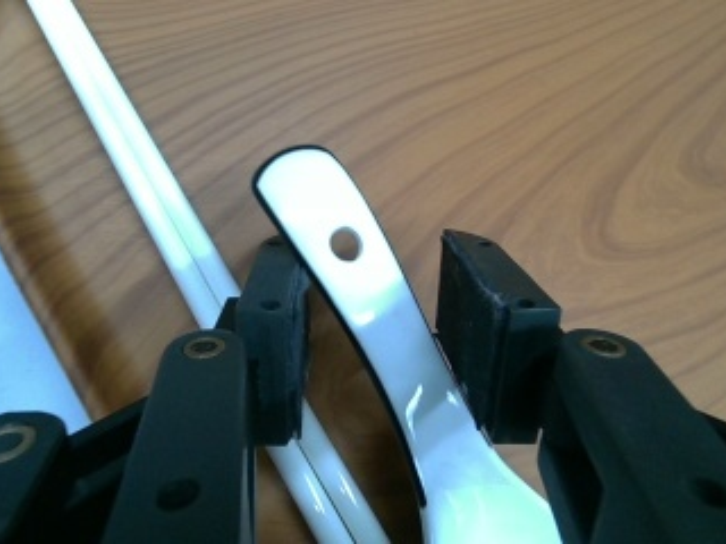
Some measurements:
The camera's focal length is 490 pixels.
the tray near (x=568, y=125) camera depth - 14.4 cm
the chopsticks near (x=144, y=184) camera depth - 10.1 cm
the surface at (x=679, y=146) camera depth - 15.7 cm
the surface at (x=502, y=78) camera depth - 13.9 cm
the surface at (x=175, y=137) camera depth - 10.7 cm
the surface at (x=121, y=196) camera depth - 10.2 cm
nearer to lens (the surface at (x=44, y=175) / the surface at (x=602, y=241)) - the surface at (x=44, y=175)
